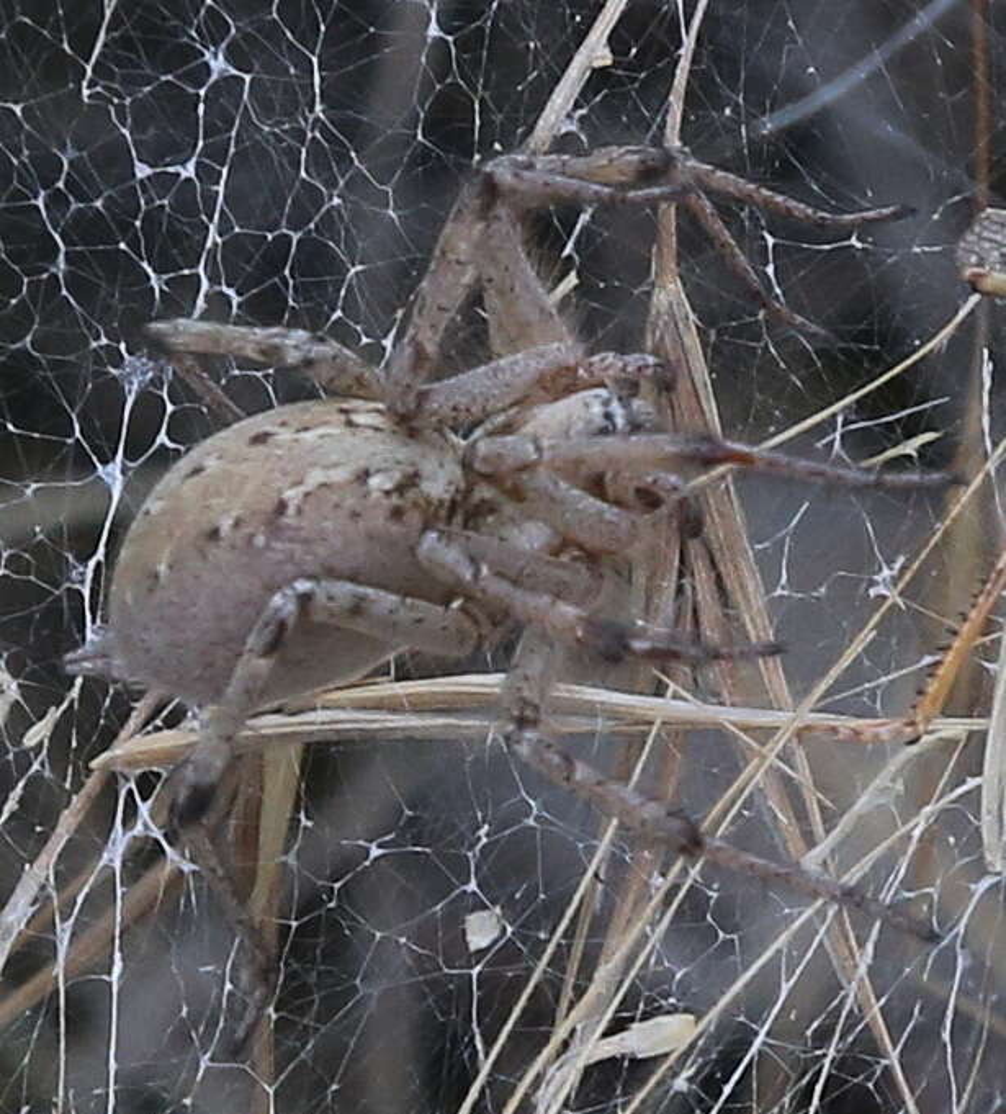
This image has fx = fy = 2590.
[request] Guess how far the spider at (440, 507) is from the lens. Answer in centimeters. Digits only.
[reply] 6.7
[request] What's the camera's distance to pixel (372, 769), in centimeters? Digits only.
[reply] 7.4
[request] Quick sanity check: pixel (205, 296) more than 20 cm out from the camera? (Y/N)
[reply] N.
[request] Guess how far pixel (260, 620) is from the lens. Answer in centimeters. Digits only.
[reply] 6.3
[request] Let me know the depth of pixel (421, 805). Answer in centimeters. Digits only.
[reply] 7.4
